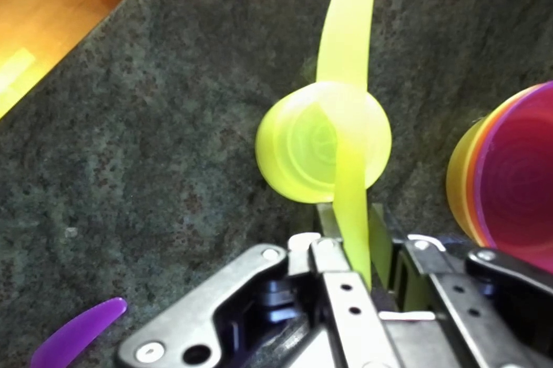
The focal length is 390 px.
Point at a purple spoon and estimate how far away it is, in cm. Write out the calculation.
Location: (72, 336)
Edges: (63, 325), (85, 347)
Size in the image = √((85 - 63)² + (347 - 325)²) = 31 px
Physical size ≈ 2.1 cm
Depth = focal length · physical size / size in the image = 390 · 2.1 / 31 = 26.4 cm
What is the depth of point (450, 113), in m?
0.267
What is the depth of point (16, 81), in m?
1.115
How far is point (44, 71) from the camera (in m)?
1.116
